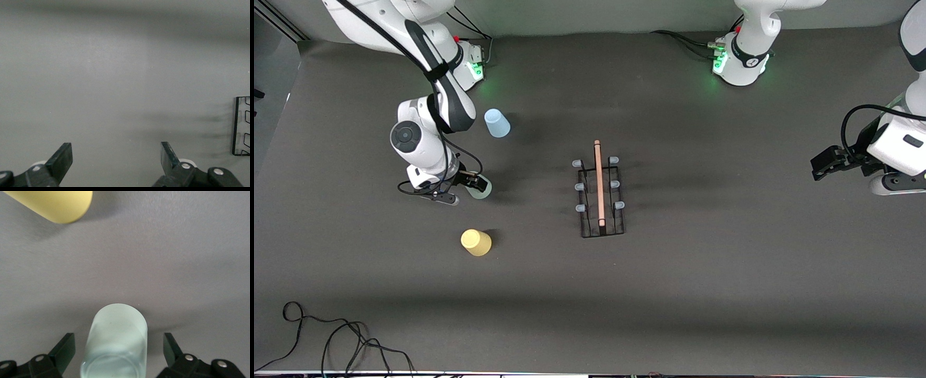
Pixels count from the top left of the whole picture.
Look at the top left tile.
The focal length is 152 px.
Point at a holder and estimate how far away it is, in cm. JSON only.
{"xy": [242, 126], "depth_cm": 55.8}
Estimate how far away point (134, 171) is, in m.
0.599
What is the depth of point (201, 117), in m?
0.565
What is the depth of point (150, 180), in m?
0.601
